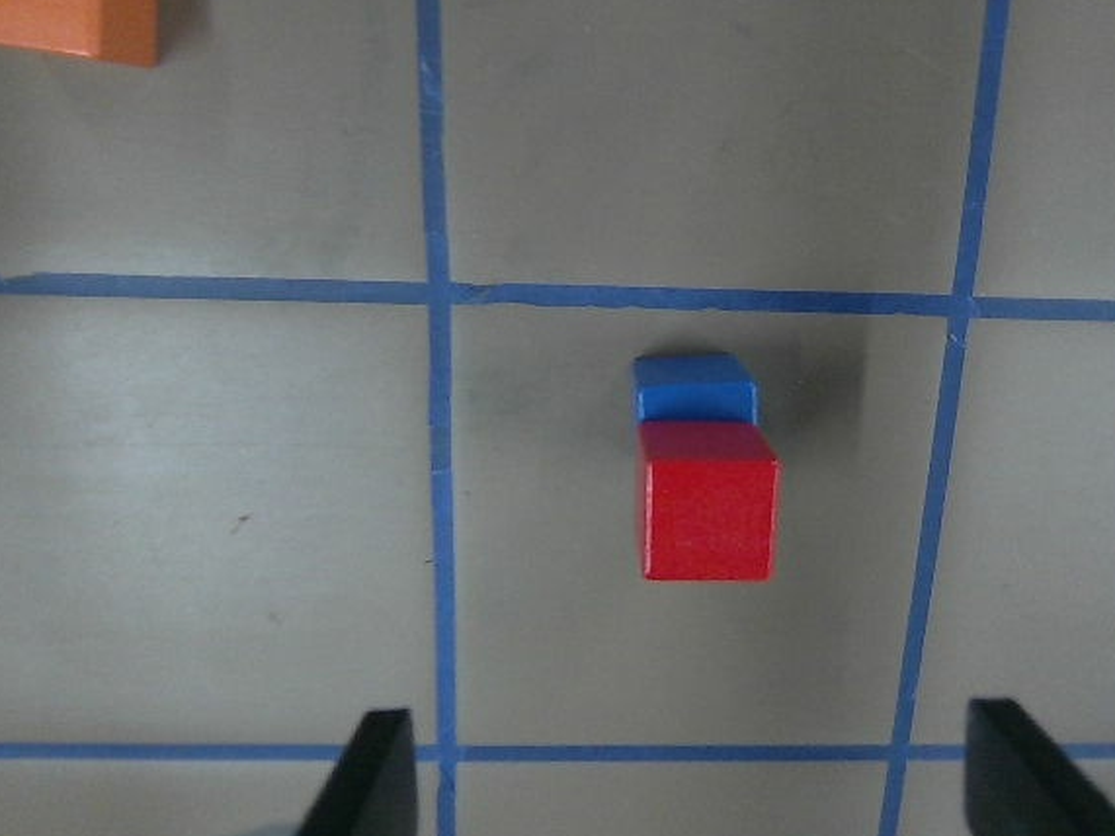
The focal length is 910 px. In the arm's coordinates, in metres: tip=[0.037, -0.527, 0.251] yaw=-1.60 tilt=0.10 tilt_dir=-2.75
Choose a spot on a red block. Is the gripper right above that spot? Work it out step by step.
Red block: at (705, 473)
Going straight down, the gripper lands at: (619, 406)
Error right in the image ≈ 0.027 m
Error up in the image ≈ -0.005 m
Image right, in the arm's axes = (cos(yaw), sin(yaw)) = (cos(-1.60), sin(-1.60)) = (-0.029, -1.000)
Image up, in the arm's axes = (-sin(yaw), cos(yaw)) = (1.000, -0.029)
Move = error right * image right + error up * image up = 0.027 * (-0.029, -1.000) + (-0.005) * (1.000, -0.029) = (-0.006, -0.027) m
Goal = tip + move = (0.037, -0.527) + (-0.006, -0.027) = (0.031, -0.554) m
Distance to move = sqrt((-0.006)^2 + (-0.027)^2) = 0.028 m
Lined up (within 0.02 m)? 0.028 >= 0.02, so no
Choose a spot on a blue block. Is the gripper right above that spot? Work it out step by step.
Blue block: at (698, 387)
Going straight down, the gripper lands at: (619, 406)
Error right in the image ≈ 0.030 m
Error up in the image ≈ 0.018 m
Image right, in the arm's axes = (cos(yaw), sin(yaw)) = (cos(-1.60), sin(-1.60)) = (-0.029, -1.000)
Image up, in the arm's axes = (-sin(yaw), cos(yaw)) = (1.000, -0.029)
Move = error right * image right + error up * image up = 0.030 * (-0.029, -1.000) + 0.018 * (1.000, -0.029) = (0.017, -0.031) m
Goal = tip + move = (0.037, -0.527) + (0.017, -0.031) = (0.054, -0.558) m
Distance to move = sqrt(0.017^2 + (-0.031)^2) = 0.035 m
Lined up (within 0.02 m)? 0.035 >= 0.02, so no
